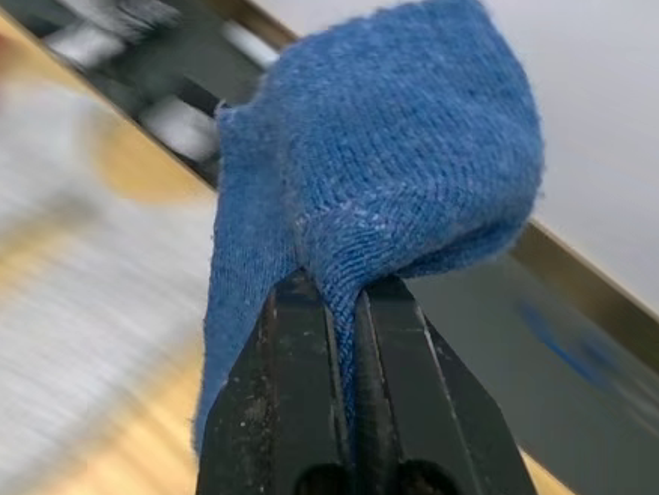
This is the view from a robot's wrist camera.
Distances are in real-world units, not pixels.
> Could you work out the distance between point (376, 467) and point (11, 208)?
It's about 11.4 inches.
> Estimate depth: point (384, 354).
Around 2.9 inches.
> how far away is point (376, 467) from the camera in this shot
Close to 2.6 inches.
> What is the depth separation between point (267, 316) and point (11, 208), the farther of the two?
By about 8.4 inches.
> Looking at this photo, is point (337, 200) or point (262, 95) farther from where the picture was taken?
Point (262, 95) is more distant.
